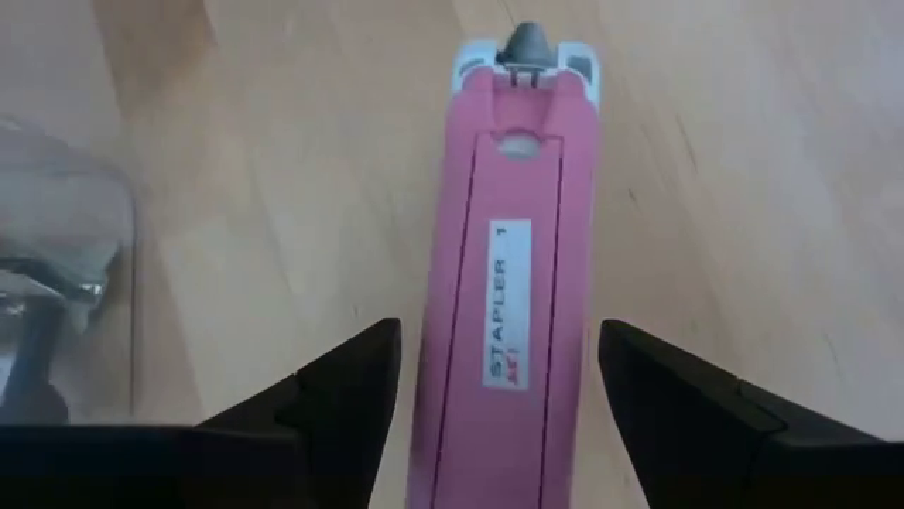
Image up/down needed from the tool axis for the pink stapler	up
